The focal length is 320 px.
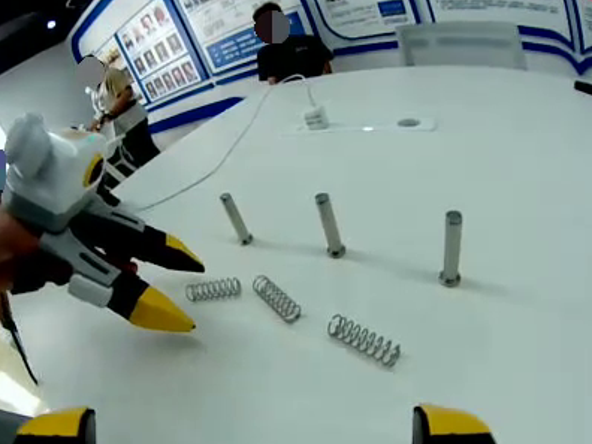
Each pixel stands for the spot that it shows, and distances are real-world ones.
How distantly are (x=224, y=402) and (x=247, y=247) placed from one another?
170 millimetres

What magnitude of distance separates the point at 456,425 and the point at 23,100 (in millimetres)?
5075

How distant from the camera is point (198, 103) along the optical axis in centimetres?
303.2

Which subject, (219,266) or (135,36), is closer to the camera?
(219,266)

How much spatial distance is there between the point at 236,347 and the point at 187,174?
44.7cm

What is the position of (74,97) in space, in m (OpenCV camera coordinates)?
(-3.190, -2.012, 3.591)

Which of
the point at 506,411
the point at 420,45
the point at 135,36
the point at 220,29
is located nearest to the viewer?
the point at 506,411

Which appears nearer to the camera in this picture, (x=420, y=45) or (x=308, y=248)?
(x=308, y=248)

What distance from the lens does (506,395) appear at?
130 mm

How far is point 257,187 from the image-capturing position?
0.431 meters

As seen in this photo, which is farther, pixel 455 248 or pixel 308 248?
pixel 308 248

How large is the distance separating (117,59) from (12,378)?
368.6 centimetres

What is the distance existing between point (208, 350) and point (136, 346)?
8.1cm

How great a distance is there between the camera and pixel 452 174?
32.7cm

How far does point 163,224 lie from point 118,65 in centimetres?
397.1

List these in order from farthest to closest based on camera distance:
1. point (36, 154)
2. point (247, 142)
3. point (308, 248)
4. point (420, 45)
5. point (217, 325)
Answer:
point (420, 45) > point (247, 142) > point (308, 248) > point (217, 325) > point (36, 154)

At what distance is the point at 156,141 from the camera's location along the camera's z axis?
3750mm

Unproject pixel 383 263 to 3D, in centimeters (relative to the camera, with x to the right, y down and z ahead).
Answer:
(7.1, 3.2, 24.7)

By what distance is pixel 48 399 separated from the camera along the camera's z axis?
7.96 inches

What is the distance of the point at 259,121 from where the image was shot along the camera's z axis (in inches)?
29.46

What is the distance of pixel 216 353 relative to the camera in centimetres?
21.6

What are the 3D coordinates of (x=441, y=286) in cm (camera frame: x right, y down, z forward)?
(10.8, 4.4, 21.1)

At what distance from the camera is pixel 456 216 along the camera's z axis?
184 mm
